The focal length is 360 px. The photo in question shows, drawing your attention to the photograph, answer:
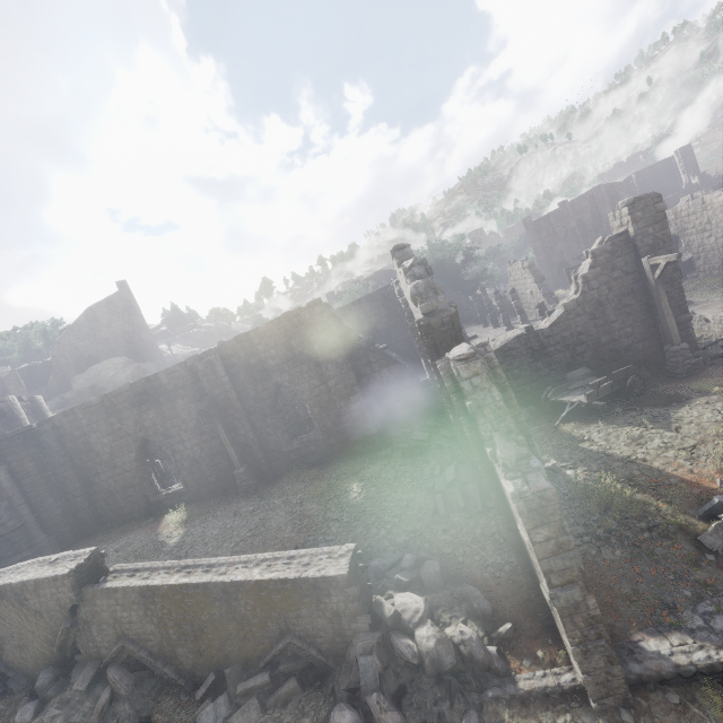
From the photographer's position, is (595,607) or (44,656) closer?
(595,607)

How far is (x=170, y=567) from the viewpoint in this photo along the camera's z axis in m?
8.56

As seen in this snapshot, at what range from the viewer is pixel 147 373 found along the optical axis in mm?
44156

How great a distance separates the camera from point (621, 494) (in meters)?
8.46

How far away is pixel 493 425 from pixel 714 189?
159ft

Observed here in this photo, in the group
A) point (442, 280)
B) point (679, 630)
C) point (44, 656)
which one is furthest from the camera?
point (442, 280)

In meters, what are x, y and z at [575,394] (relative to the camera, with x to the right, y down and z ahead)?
(8.00, 1.25, 13.51)

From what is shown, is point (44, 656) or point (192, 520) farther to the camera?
point (192, 520)

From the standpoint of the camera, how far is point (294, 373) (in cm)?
1689

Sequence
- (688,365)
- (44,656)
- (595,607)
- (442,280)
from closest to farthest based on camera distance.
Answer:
1. (595,607)
2. (44,656)
3. (688,365)
4. (442,280)

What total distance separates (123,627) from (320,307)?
1204 cm

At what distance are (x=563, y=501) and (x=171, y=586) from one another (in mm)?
9476

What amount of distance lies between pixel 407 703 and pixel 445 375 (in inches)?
228

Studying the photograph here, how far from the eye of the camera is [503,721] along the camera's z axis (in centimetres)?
595

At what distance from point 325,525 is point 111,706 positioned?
20.3 ft

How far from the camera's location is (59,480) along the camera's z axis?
18375 mm

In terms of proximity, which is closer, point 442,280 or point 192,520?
point 192,520

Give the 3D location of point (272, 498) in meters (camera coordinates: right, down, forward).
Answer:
(-3.68, 5.70, 15.02)

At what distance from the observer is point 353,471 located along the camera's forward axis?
48.9 ft

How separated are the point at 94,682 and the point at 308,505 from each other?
694 centimetres

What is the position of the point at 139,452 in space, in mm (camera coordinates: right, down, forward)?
(-11082, 4540, 18047)

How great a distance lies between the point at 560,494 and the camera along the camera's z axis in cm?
952

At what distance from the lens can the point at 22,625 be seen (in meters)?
8.69
